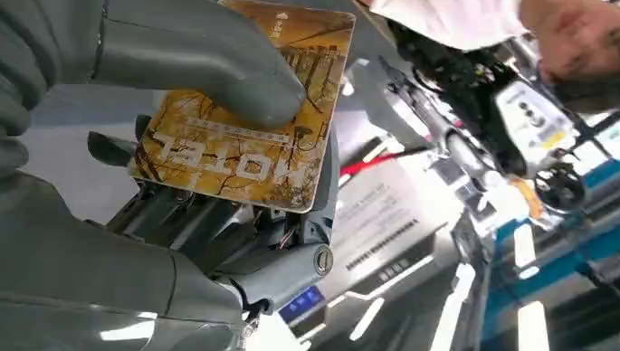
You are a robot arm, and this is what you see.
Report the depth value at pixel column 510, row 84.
I'd say 1.68 m.
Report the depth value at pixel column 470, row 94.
I'd say 1.77 m.
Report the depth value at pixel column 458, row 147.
I'd say 1.71 m.
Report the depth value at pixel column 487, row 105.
I'd say 1.73 m.
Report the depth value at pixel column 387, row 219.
I'd say 6.03 m.
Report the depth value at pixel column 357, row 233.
I'd say 6.20 m.
